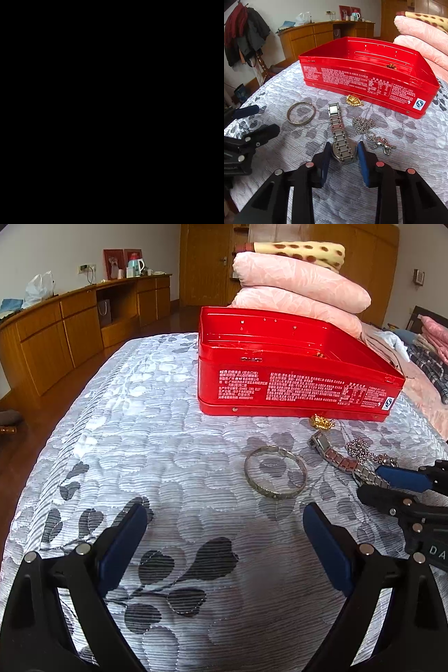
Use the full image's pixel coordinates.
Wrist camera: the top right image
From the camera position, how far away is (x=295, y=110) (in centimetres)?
17.1

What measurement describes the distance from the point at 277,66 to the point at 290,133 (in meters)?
1.870

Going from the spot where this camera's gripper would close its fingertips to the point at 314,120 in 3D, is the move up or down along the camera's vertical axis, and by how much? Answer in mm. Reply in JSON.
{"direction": "up", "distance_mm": 30}

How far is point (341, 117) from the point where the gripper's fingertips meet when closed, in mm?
44

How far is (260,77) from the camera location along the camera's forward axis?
4.018 feet

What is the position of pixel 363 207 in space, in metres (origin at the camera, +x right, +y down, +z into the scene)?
(0.026, 0.096, 0.072)

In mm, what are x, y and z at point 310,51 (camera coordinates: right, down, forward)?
(-58, -130, 195)

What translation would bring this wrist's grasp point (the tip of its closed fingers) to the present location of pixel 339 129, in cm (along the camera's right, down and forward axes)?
(-0.7, -2.1, 0.7)

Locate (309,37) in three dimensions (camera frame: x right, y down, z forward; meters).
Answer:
(-0.415, -1.103, 1.238)

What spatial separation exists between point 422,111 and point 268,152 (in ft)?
0.772

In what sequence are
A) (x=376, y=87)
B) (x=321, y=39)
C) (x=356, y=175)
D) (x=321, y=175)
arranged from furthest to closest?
(x=321, y=39) > (x=376, y=87) > (x=356, y=175) > (x=321, y=175)

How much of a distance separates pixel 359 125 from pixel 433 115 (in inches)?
5.89

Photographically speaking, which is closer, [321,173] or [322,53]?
[321,173]

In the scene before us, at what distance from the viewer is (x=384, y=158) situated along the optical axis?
105 mm

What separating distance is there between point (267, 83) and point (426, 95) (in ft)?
1.217

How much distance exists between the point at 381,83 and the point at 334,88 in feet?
0.271

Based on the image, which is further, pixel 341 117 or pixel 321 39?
pixel 321 39

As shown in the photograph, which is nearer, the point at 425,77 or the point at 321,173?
the point at 321,173

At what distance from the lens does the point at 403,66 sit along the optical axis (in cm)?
26.1

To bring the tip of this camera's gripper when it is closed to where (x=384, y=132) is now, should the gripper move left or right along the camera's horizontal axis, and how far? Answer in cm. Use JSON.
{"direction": "right", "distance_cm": 5.3}

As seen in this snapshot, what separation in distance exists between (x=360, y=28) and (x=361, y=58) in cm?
222.8

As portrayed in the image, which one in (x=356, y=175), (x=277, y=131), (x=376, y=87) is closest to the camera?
(x=356, y=175)

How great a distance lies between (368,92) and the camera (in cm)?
15.5

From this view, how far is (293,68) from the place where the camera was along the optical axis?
296mm

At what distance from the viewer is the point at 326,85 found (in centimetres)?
18.9

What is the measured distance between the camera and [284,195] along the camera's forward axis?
1.90 inches

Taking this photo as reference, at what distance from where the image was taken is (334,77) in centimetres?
16.7
